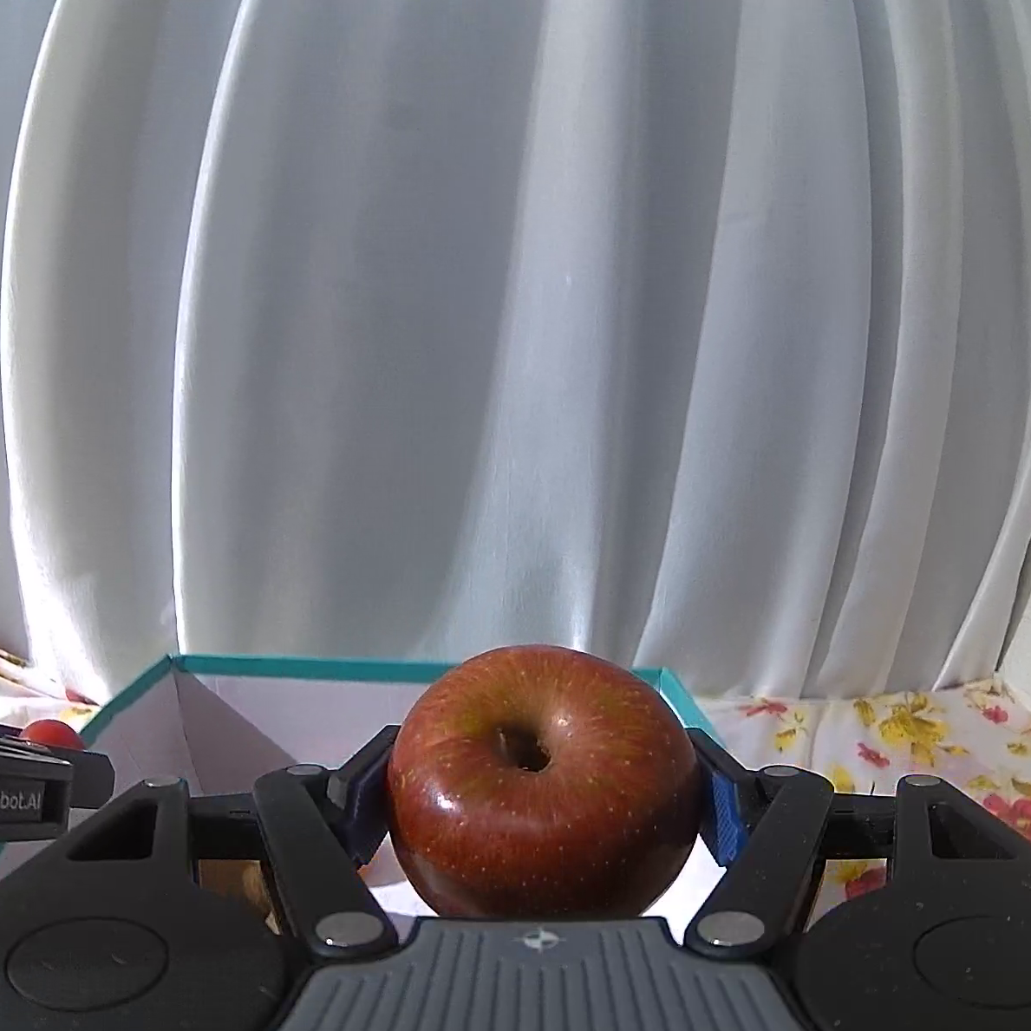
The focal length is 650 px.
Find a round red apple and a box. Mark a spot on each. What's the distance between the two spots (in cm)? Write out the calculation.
Round red apple: pixel (543, 780), depth ≈ 10.1 cm
Box: pixel (216, 721), depth ≈ 34.1 cm
Gap across the image ≈ 19.6 cm
Depth gap = 34.1 − 10.1 = 24.0 cm
Straight-line distance = √(gap across the image² + depth gap²) = √(19.6² + 24.0²) = 31.0 cm
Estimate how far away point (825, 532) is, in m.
0.450
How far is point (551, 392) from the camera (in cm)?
40.7
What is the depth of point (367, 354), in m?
0.387
